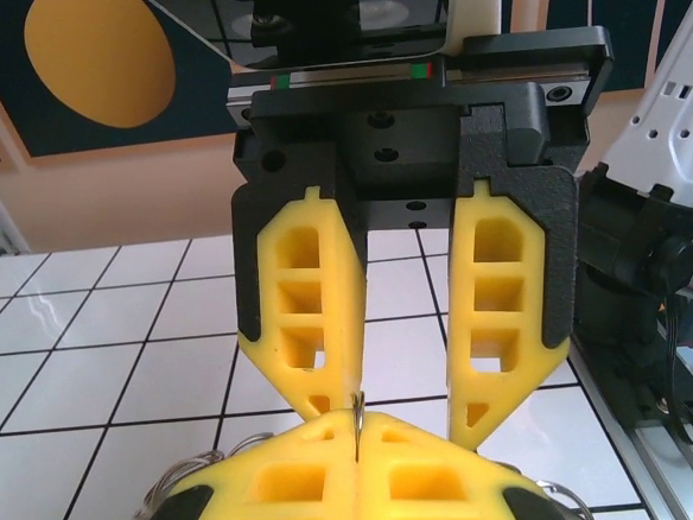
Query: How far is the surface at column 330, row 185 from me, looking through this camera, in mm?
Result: Approximately 114 mm.
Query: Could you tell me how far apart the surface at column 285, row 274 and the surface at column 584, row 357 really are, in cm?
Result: Roughly 36.9 cm in a straight line.
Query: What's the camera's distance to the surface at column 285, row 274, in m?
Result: The camera is 0.113 m from the surface at column 285, row 274.
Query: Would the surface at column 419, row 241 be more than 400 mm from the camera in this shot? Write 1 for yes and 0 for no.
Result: 1
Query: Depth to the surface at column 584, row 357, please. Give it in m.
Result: Its depth is about 0.399 m.
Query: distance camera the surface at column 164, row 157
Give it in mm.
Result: Around 659 mm.
